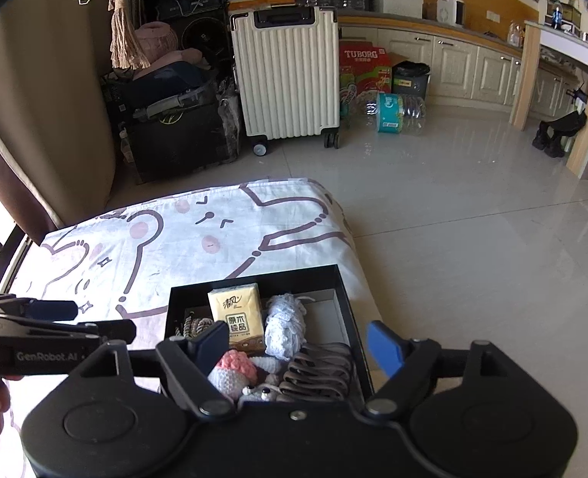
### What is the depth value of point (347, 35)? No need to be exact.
Approximately 45 inches.

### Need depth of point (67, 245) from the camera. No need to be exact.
20 inches.

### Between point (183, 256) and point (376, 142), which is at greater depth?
Probably point (376, 142).

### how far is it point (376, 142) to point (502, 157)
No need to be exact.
It comes to 24 inches.

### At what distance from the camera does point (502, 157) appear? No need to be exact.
I'd estimate 39 inches.

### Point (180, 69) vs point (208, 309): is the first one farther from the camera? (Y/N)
Y

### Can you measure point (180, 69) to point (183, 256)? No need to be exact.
It comes to 29 inches.

